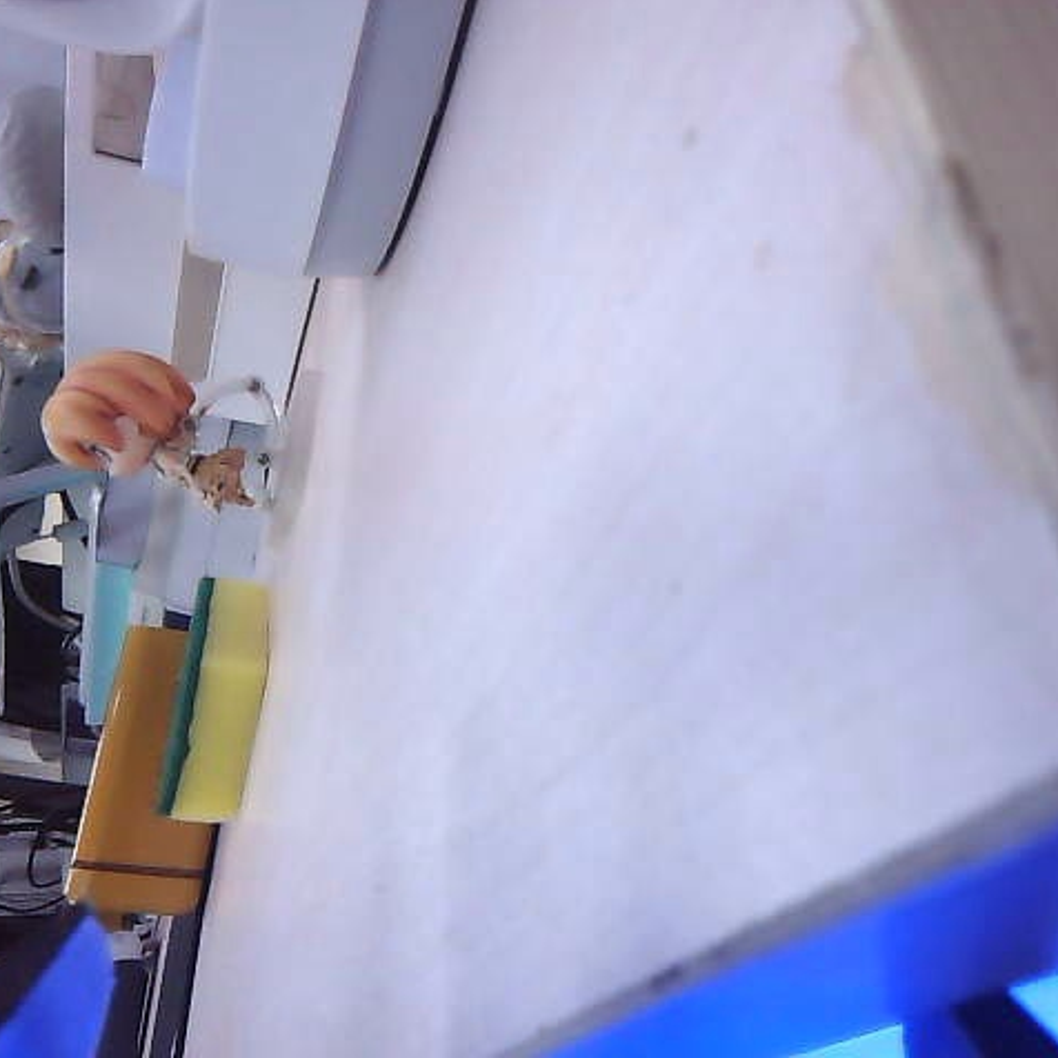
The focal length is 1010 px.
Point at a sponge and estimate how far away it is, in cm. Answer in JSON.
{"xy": [227, 652], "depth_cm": 41.4}
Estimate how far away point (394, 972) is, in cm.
13.2
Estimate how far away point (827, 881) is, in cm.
5.3
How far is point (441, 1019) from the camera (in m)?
0.110
